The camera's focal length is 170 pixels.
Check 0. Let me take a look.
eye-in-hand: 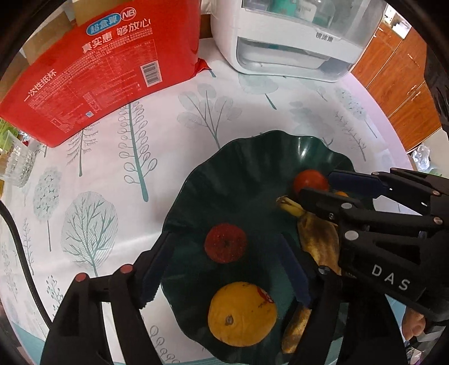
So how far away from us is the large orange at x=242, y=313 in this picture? 9.1 cm
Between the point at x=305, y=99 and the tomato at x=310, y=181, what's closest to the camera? the tomato at x=310, y=181
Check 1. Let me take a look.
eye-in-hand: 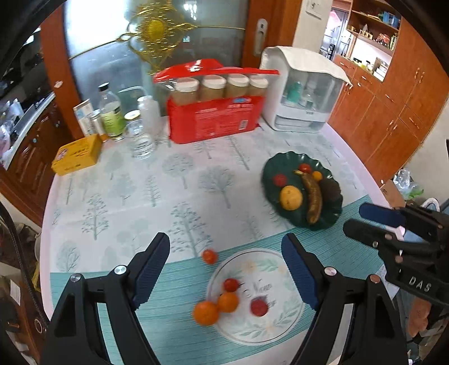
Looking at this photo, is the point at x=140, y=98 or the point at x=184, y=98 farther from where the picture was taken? the point at x=140, y=98
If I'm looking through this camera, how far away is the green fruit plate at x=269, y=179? 41.3 cm
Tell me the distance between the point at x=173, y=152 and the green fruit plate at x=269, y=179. 26.9 cm
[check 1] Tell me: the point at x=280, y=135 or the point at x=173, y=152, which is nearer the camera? the point at x=173, y=152
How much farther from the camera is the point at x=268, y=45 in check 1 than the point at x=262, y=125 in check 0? 24.9 cm
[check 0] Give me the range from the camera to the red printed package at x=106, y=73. 12.6 cm
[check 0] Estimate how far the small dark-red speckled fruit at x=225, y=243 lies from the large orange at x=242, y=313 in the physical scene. 5.4 cm
